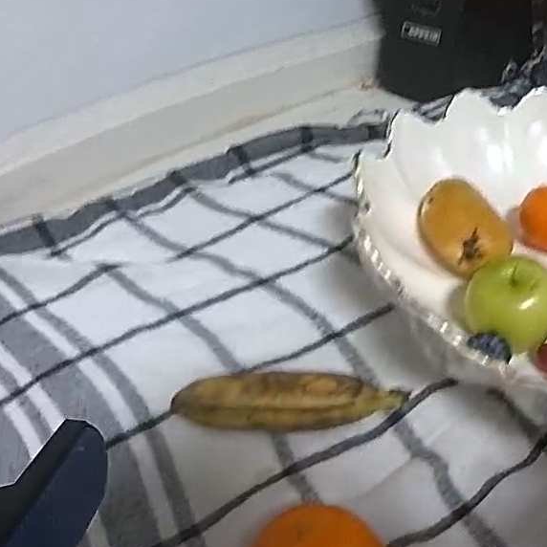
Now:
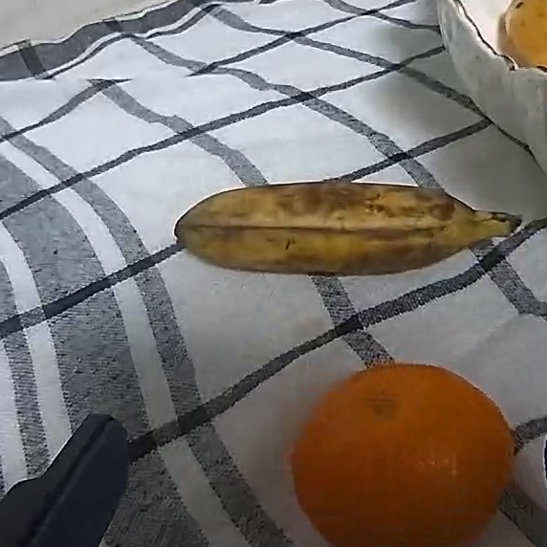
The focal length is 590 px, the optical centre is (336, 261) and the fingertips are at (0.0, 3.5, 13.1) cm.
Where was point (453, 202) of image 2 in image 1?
[361, 384]
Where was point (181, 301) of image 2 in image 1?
[177, 451]
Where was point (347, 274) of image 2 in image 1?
[293, 432]
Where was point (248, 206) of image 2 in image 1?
[220, 391]
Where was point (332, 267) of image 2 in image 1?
[281, 428]
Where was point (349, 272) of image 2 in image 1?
[294, 430]
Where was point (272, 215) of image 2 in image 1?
[237, 398]
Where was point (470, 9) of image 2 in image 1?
[384, 215]
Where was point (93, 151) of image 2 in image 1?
[104, 327]
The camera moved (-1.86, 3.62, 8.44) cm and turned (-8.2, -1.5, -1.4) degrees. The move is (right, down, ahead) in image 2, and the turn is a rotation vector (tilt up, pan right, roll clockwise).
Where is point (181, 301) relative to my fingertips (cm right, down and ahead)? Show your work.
Same point in image 1: (177, 451)
Lens distortion: too large to triangulate
Estimated depth ≈ 18.1 cm
Right of the camera ≈ -4.9 cm
Down from the camera ≈ 1.3 cm
From the fingertips = (right, down, depth) − fingertips = (-4.9, 1.3, 18.1) − (0.0, 3.5, 13.1) = (-4.9, -2.2, 5.0) cm
Between the fingers? no
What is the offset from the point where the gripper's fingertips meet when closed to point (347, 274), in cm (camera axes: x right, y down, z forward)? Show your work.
Same point in image 1: (293, 432)
Lens distortion: too large to triangulate
Estimated depth ≈ 18.6 cm
Right of the camera = (x − centre x) × depth / focal length = (347 − 336) × 18.6 / 590 = 0.3 cm
Down from the camera = (y − centre y) × depth / focal length = (274 − 261) × 18.6 / 590 = 0.4 cm
From the fingertips = (right, down, depth) − fingertips = (0.3, 0.4, 18.6) − (0.0, 3.5, 13.1) = (0.3, -3.1, 5.5) cm
Between the fingers? no
